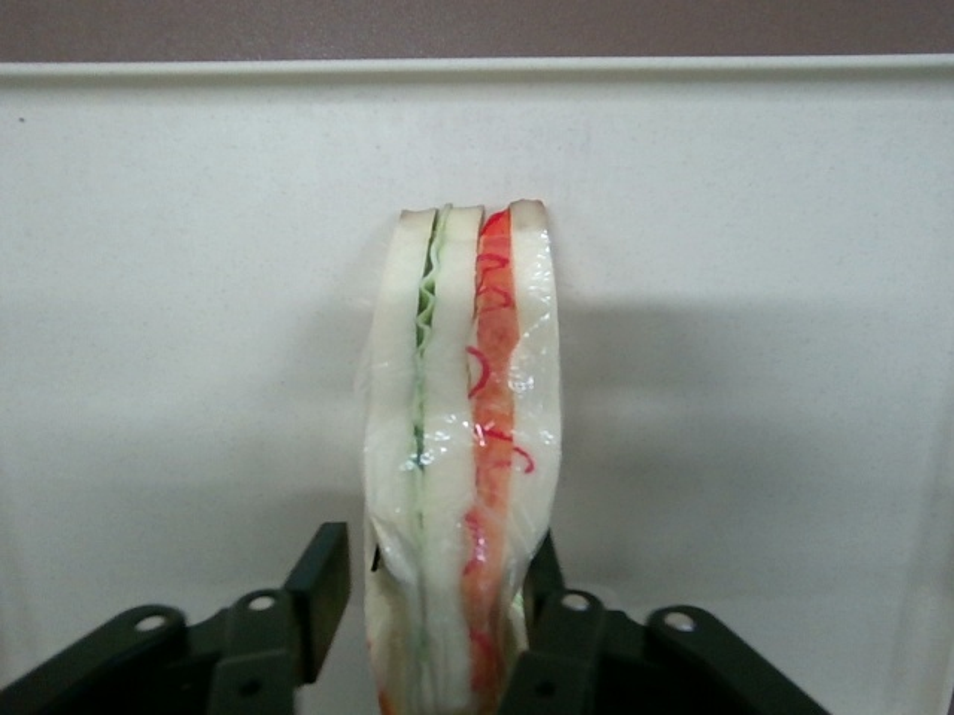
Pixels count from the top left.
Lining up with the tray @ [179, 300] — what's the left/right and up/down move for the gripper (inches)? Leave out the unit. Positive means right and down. [-3.6, -2.7]
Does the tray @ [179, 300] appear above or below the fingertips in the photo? above
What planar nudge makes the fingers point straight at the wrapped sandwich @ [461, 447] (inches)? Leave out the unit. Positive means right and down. [+0.3, -1.4]
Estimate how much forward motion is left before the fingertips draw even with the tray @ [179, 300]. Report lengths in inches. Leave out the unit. 1.8
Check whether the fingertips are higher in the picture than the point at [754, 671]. yes
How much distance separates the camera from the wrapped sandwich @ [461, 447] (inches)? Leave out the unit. 5.4
